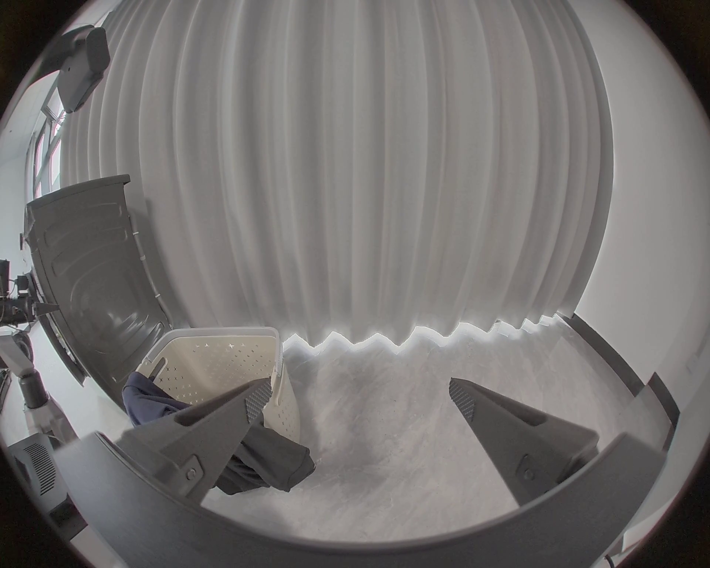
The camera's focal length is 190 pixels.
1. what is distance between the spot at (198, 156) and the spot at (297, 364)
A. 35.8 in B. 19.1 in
A. 35.8 in
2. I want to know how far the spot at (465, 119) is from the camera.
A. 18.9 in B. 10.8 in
A. 18.9 in
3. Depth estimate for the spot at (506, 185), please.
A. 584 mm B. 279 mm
A. 584 mm
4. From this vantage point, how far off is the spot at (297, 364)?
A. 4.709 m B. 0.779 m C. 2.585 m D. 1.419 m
B. 0.779 m
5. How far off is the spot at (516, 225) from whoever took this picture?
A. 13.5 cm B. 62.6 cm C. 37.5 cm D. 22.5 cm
B. 62.6 cm
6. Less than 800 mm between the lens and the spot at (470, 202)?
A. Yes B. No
A. Yes
